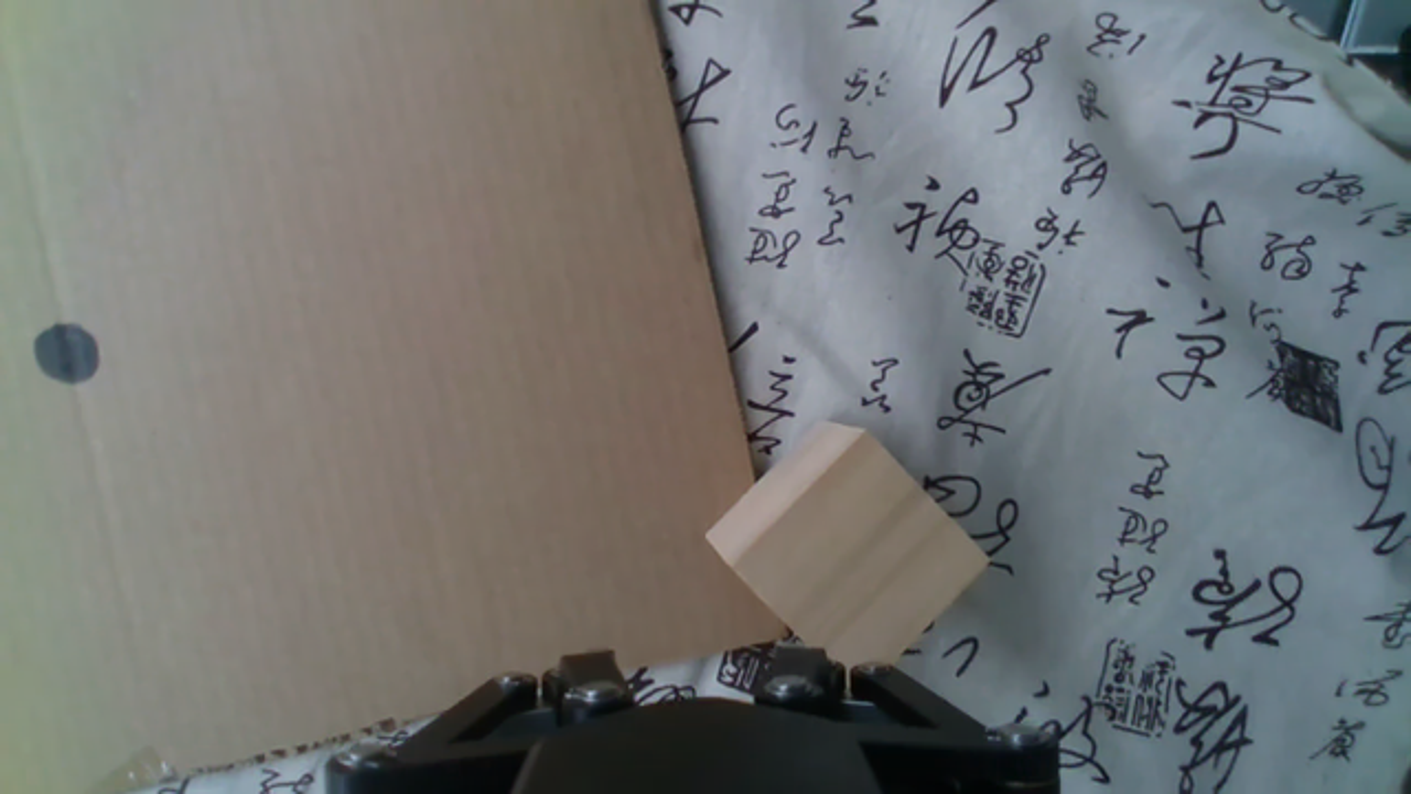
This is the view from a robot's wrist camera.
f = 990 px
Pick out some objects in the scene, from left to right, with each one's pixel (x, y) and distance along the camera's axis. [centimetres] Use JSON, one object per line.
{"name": "brown cardboard sheet", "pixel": [362, 362], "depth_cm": 35.5}
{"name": "wooden block", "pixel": [836, 539], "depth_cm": 30.6}

